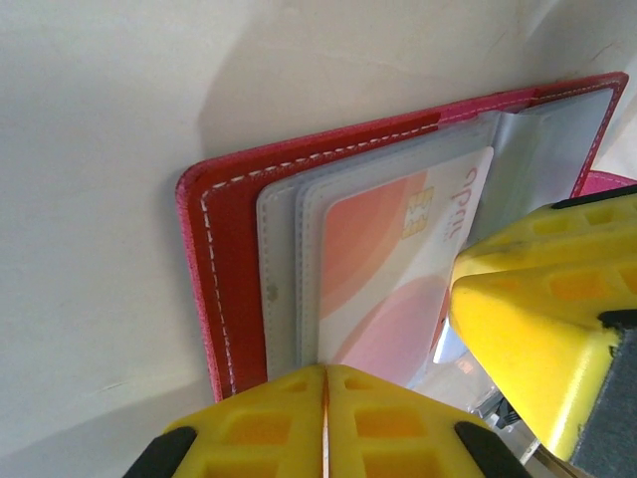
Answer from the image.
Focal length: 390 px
Who's farther from the camera here, the spot at pixel (601, 26) or the spot at pixel (213, 252)? Answer: the spot at pixel (601, 26)
Now find how far the spot at pixel (622, 411) is from the spot at pixel (342, 155). No need to be exact. Spell it out. Answer: seventy-one millimetres
How far does the camera sit from the spot at pixel (132, 420)? No need to be exact. Spell it out. Answer: seventy-five millimetres
the spot at pixel (342, 155) further than 40 millimetres from cam
Reply YES or NO. Answer: YES
Judging from the image, how far is the spot at pixel (213, 252) from the spot at pixel (235, 340)? No need to be exact. Spell it out. Answer: twenty millimetres
From this vantage point, how far off is the spot at pixel (235, 340)? No need to be exact. Spell it out. Answer: seventy-three millimetres
Is the spot at pixel (622, 411) out past 160 millimetres from the camera? Reply YES or NO. Answer: NO
